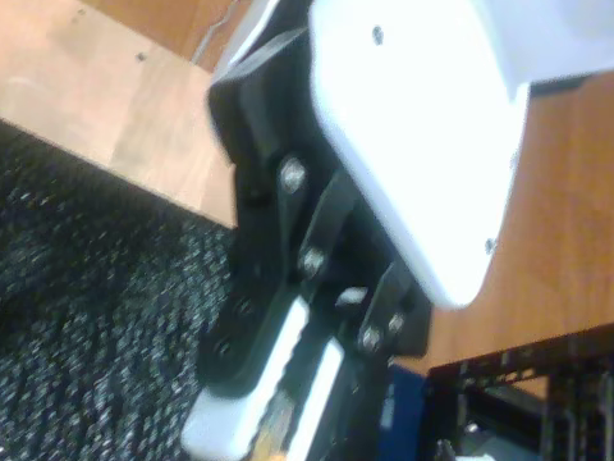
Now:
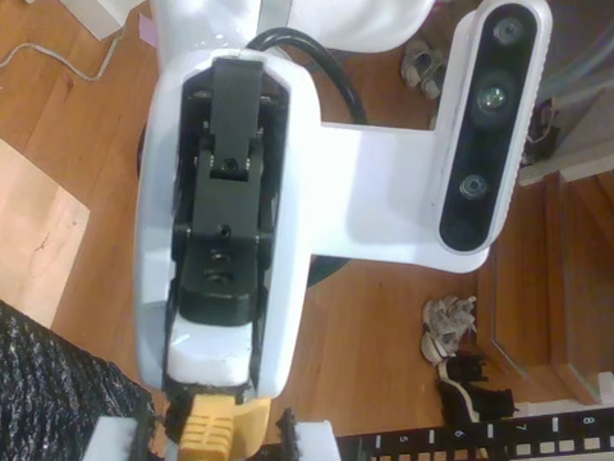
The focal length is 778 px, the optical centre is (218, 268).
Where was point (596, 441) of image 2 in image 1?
out of view
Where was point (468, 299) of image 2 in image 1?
out of view
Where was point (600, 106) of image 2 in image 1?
out of view
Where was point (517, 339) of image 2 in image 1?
out of view
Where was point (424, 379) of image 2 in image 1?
out of view
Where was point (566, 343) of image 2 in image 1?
out of view
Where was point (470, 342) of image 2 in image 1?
out of view
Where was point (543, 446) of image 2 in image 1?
out of view
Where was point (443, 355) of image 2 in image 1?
out of view
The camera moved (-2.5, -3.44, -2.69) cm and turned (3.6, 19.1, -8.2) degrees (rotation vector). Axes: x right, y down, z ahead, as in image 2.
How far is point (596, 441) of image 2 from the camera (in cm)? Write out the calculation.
Match in image 1: out of view, so can't triangulate
Depth: about 53.0 cm
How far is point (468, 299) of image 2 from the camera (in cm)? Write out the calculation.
Match in image 1: out of view, so can't triangulate
Depth: about 436.3 cm
